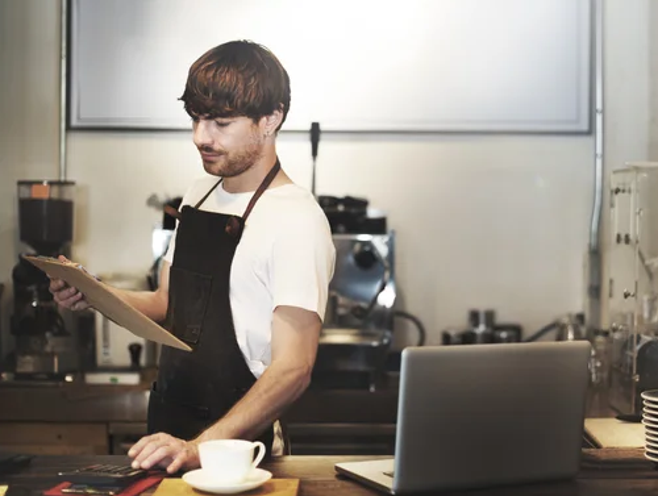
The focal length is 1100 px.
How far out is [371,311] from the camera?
4000 millimetres

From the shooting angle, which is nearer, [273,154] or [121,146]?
[273,154]

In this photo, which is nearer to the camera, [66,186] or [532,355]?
[532,355]

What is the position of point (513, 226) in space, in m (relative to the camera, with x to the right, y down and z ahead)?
(0.74, -0.08, 4.42)

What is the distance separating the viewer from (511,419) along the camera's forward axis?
2.03 m

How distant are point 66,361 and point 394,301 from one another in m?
1.21

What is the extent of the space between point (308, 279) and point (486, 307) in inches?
77.9

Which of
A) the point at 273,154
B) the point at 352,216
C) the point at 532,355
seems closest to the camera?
the point at 532,355

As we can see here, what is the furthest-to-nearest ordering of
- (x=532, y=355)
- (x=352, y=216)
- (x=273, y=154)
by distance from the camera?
(x=352, y=216), (x=273, y=154), (x=532, y=355)

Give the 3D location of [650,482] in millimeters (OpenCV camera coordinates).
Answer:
(619, 451, 2118)

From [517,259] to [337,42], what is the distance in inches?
44.3

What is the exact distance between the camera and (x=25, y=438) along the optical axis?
3854 millimetres

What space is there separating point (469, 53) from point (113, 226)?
1.56 metres

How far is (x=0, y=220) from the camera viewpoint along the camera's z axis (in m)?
4.34

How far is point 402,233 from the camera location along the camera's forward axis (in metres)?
4.39

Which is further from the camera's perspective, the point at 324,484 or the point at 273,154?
the point at 273,154

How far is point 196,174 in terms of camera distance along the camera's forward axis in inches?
171

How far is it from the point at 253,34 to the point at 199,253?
177 centimetres

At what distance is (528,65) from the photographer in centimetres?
437

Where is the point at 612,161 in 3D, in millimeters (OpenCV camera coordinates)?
(1128, -345, 4370)

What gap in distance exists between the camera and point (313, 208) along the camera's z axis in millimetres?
2689

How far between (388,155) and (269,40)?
2.15 feet

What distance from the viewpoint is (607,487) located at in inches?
81.6
